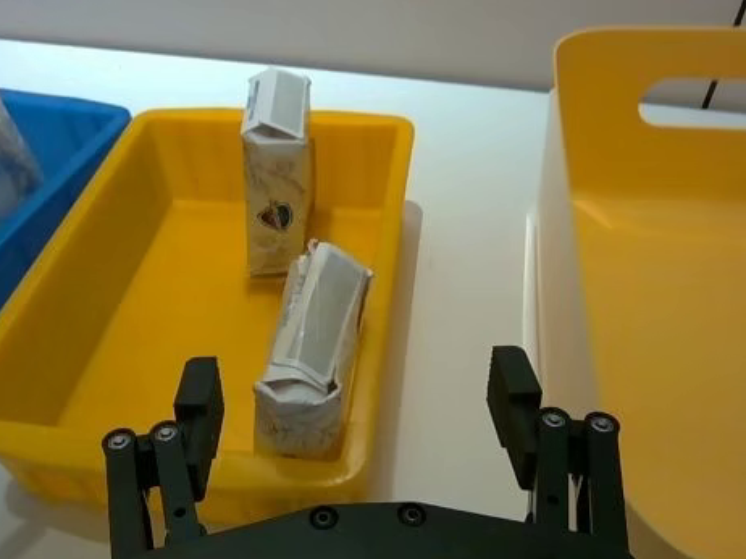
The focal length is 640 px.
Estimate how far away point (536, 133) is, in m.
0.483
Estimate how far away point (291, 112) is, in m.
0.326
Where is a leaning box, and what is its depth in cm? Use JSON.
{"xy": [315, 344], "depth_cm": 19.7}
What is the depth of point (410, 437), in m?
0.316
